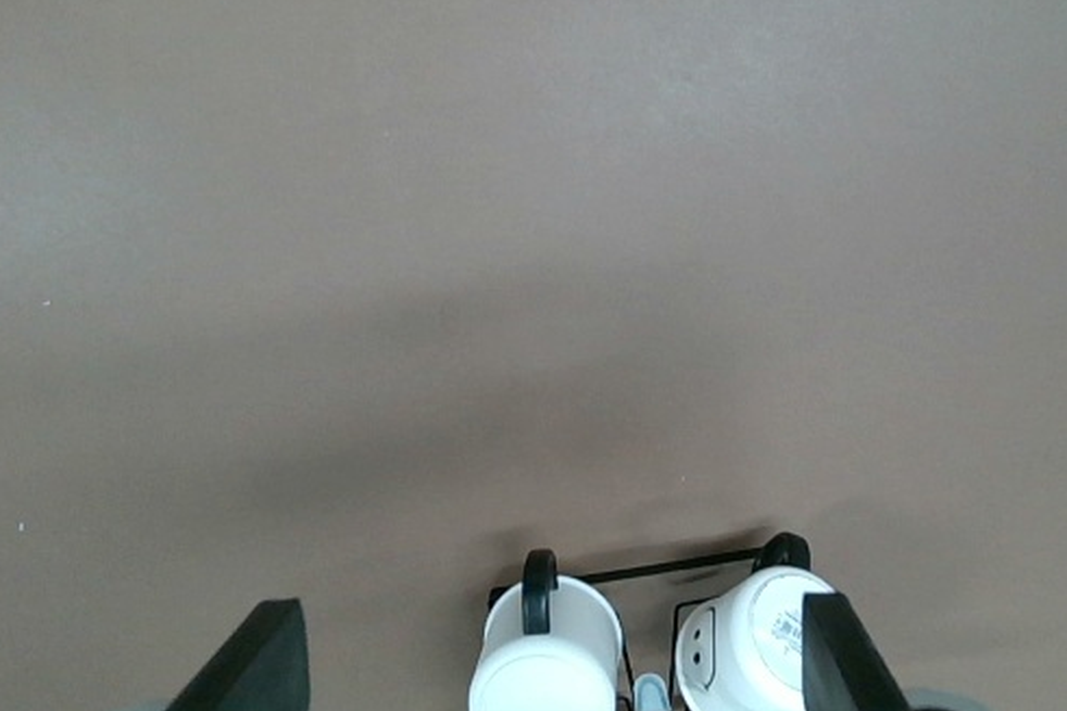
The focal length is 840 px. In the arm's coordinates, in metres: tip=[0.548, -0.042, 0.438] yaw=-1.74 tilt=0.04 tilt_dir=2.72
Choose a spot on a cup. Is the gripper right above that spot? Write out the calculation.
Cup: pixel (542, 701)
Where the gripper would land: (595, 295)
Gap right in the picture ≈ -0.032 m
Gap up in the picture ≈ -0.218 m
Picture right, in the arm's axes = (cos(yaw), sin(yaw)) = (cos(-1.74), sin(-1.74)) = (-0.168, -0.986)
Picture up, in the arm's axes = (-sin(yaw), cos(yaw)) = (0.986, -0.168)
Move = gap right × picture right + gap up × picture up = -0.032 × (-0.168, -0.986) + (-0.218) × (0.986, -0.168) = (-0.210, 0.068) m
New position = tip + move = (0.548, -0.042) + (-0.210, 0.068) = (0.338, 0.026) m
Length of the move = √((-0.210)² + 0.068²) = 0.221 m
Lined up (within 0.02 m)? 0.221 ≥ 0.02, so no
